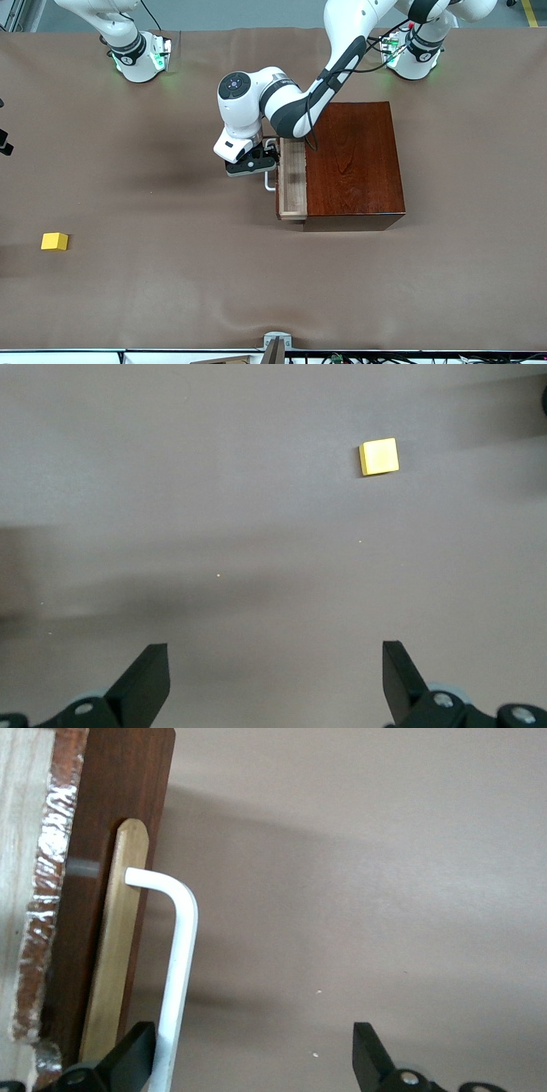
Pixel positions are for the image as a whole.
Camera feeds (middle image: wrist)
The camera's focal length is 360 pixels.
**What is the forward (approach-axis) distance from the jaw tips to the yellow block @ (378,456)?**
Approximately 0.402 m.

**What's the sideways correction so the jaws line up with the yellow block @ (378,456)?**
0.136 m right.

